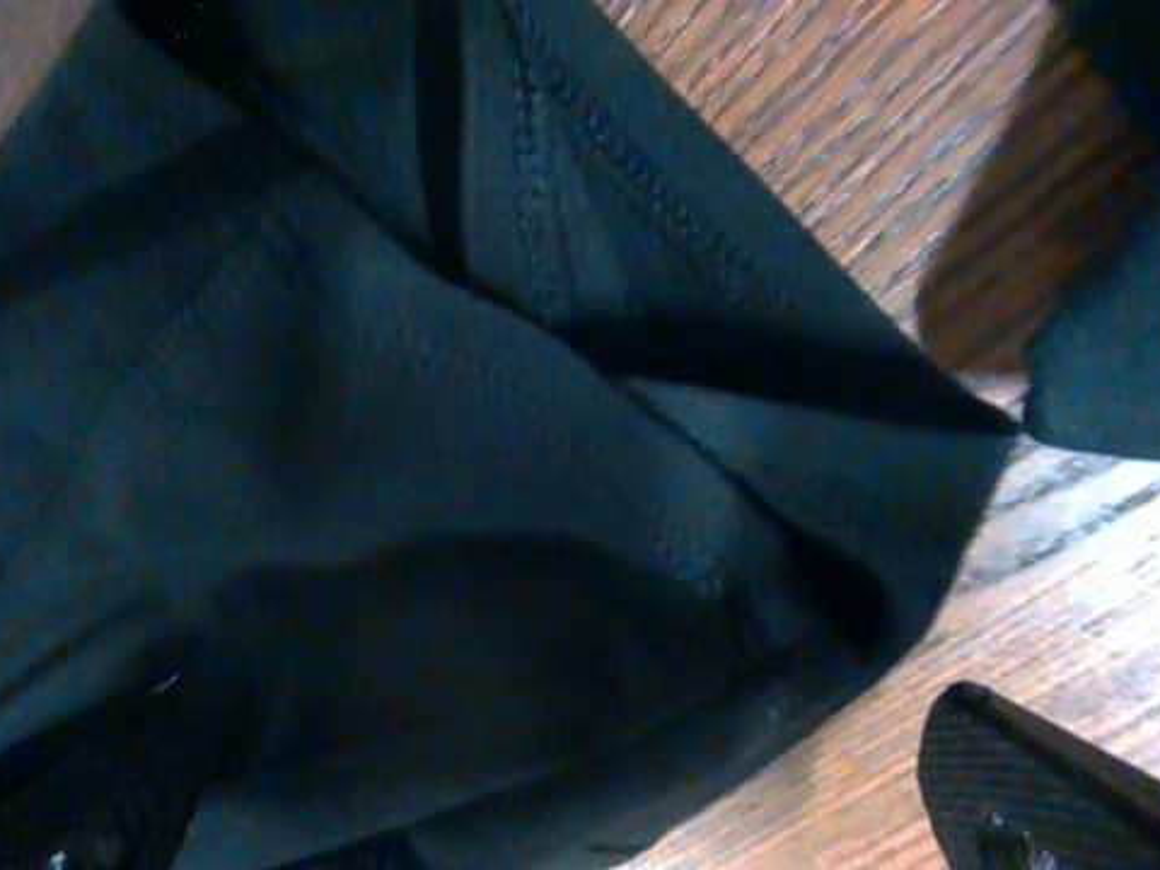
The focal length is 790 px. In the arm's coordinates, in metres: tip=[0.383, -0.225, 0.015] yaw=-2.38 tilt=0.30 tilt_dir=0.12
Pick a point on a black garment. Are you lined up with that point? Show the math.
Black garment: at (373, 390)
Spot straight below the gripper: (597, 636)
Error right in the image ≈ -0.033 m
Error up in the image ≈ 0.035 m
Image right, in the arm's axes = (cos(yaw), sin(yaw)) = (cos(-2.38), sin(-2.38)) = (-0.724, -0.690)
Image up, in the arm's axes = (-sin(yaw), cos(yaw)) = (0.690, -0.724)
Move = error right × image right + error up × image up = -0.033 × (-0.724, -0.690) + 0.035 × (0.690, -0.724) = (0.048, -0.003) m
New position = tip + move = (0.383, -0.225) + (0.048, -0.003) = (0.431, -0.228) m
Length of the move = √(0.048² + (-0.003)²) = 0.048 m
Lined up (within 0.02 m)? 0.048 ≥ 0.02, so no
